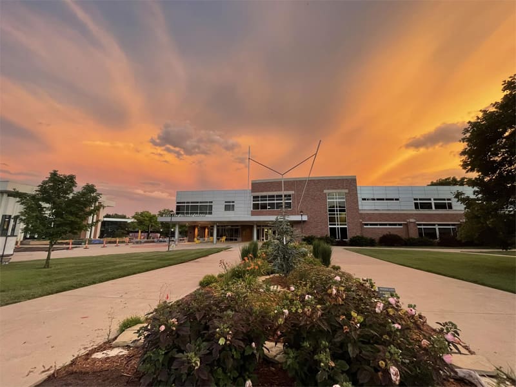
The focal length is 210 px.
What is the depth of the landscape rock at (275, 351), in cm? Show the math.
Endpoints: (263, 351), (284, 352)
Actual size ≈ 25.5 cm
Apparent size = √((284 − 263)² + (352 − 351)²) = 21 px
Distance from the camera = focal length × actual size / apparent size = 210 × 25.5 / 21 = 255.0 cm
